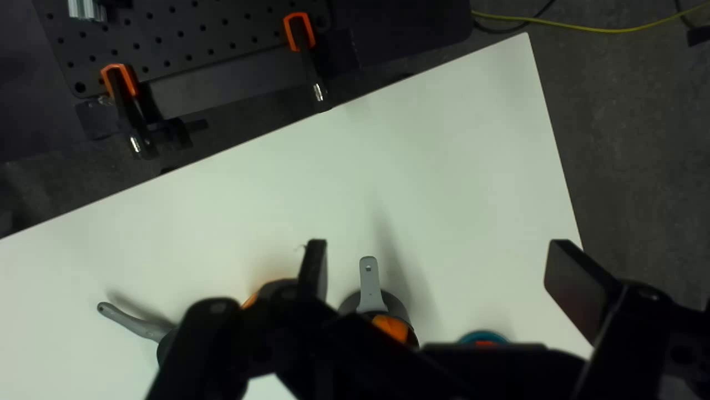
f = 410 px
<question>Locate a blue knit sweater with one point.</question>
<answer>blue knit sweater not visible</answer>
<question>Is the camera more than 20 cm away from point (336, 61)?</question>
<answer>yes</answer>
<question>is the straight grey handle seen at (369, 285) further away than 30 cm from cam</question>
<answer>yes</answer>
